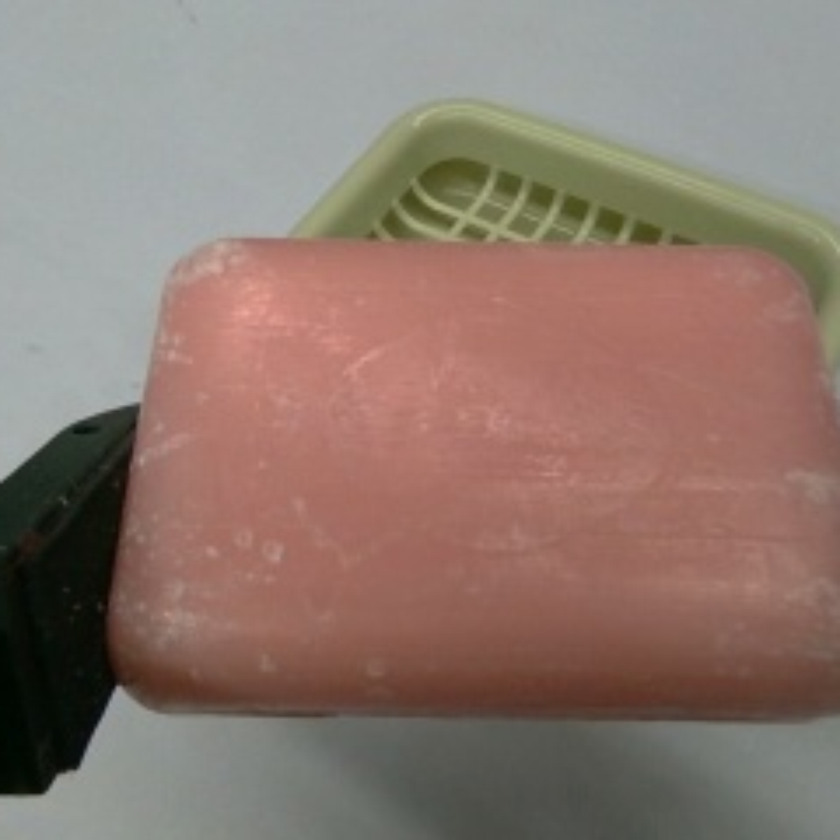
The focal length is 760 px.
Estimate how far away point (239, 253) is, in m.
0.087
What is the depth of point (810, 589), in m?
0.070
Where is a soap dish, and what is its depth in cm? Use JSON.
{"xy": [477, 173], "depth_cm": 20.9}
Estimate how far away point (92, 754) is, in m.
0.161
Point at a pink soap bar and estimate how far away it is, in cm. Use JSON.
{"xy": [491, 505], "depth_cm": 7.3}
